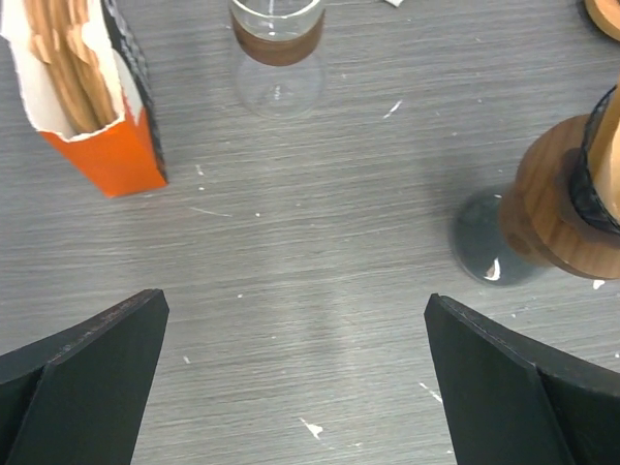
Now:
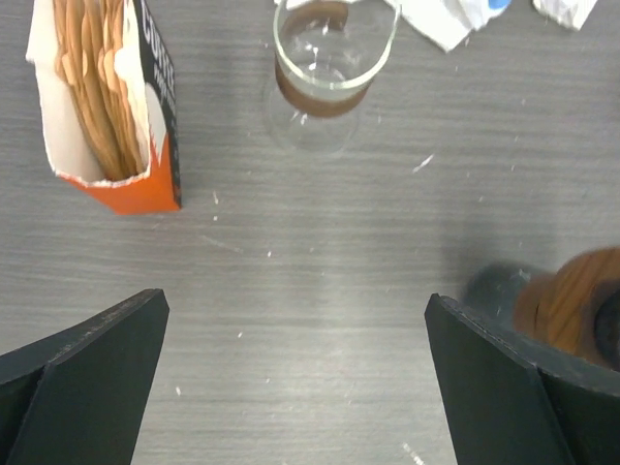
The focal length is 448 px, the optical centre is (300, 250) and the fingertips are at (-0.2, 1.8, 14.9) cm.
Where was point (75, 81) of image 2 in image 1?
[50, 58]
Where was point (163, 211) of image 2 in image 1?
[151, 189]
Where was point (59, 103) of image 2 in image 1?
[36, 78]
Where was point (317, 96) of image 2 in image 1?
[274, 37]
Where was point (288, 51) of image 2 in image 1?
[242, 2]
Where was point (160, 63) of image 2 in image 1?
[128, 43]
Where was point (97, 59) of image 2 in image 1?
[66, 33]
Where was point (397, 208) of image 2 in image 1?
[374, 154]
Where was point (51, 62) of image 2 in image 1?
[25, 42]
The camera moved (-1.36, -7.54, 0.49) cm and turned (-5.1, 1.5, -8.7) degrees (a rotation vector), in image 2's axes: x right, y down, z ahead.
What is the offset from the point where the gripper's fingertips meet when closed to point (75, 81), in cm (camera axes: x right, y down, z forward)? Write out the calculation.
Match in image 1: (50, 58)
Lens distortion: small
Without the rotation = (50, 58) rotated by (5.1, -1.5, 8.7) degrees = (59, -34)
Shift in y = -34 - 81 = -115 px
Pixels from centre = -34 - 250 = -284 px
Depth = (focal length × move down - pixels from centre × move ahead) / shift = (448 × (-7.54) - (-284) × 0.49) / (-115) = (-3377.92 - (-139.16)) / (-115) = -3238.76 / (-115) = 28.2 cm
Right of the camera ≈ -14.3 cm
Down from the camera ≈ -10.8 cm
From the fingertips = (right, down, depth) - fingertips = (-14.3, -10.8, 28.2) - (-0.2, 1.8, 14.9) = (-14.1, -12.6, 13.3) cm
Between the fingers? no
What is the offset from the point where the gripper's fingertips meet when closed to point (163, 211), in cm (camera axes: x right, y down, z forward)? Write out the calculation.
Match in image 1: (151, 189)
Lens distortion: small
Without the rotation = (151, 189) rotated by (5.1, -1.5, 8.7) degrees = (149, 124)
Shift in y = 124 - 211 = -87 px
Pixels from centre = 124 - 250 = -126 px
Depth = (focal length × move down - pixels from centre × move ahead) / shift = (448 × (-7.54) - (-126) × 0.49) / (-87) = (-3377.92 - (-61.74)) / (-87) = -3316.18 / (-87) = 38.1 cm
Right of the camera = (x - centre x) × depth / focal length = (163 - 300) × 38.1 / 448 = -11.7 cm
Down from the camera = (y - centre y) × depth / focal length = (211 - 250) × 38.1 / 448 = -3.3 cm
From the fingertips = (right, down, depth) - fingertips = (-11.7, -3.3, 38.1) - (-0.2, 1.8, 14.9) = (-11.5, -5.1, 23.2) cm
Between the fingers? no
